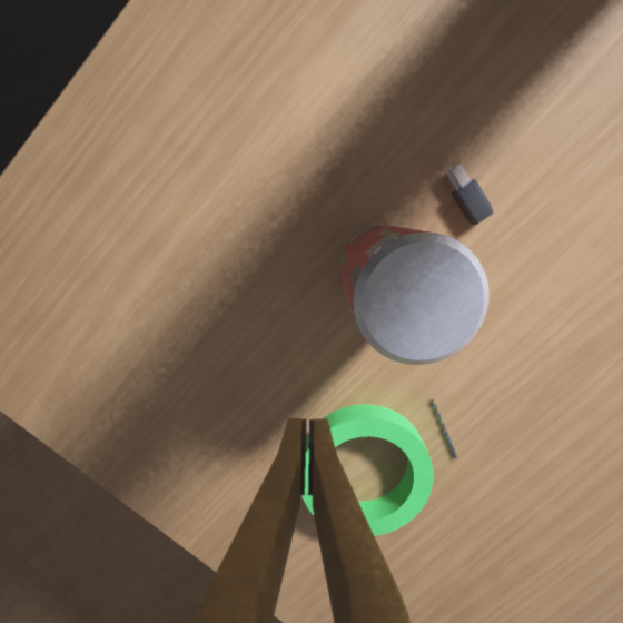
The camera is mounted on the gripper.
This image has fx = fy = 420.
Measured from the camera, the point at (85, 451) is 35.6 cm away.
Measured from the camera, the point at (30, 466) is 137.5 cm away.
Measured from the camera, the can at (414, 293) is 20.0 cm away.
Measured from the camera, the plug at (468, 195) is 29.5 cm away.
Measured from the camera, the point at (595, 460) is 35.7 cm away.
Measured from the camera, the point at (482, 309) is 20.2 cm away.
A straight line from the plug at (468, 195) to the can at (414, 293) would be 13.4 cm long.
